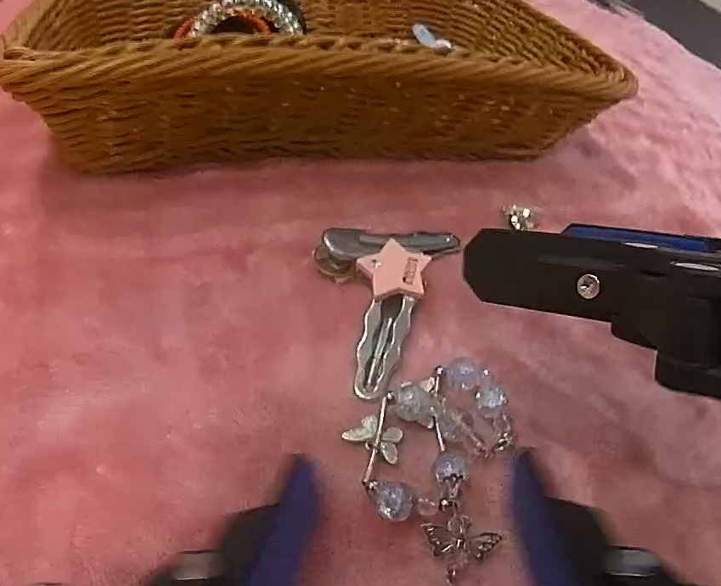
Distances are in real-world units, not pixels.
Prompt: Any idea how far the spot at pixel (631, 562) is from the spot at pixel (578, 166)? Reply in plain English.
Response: Close to 0.234m.

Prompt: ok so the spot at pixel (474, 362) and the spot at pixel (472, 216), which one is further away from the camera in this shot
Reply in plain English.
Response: The more distant is the spot at pixel (472, 216).

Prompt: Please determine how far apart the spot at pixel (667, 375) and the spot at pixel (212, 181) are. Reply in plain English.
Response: It comes to 0.173m.

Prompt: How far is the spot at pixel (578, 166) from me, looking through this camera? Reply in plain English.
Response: It's roughly 0.263m from the lens.

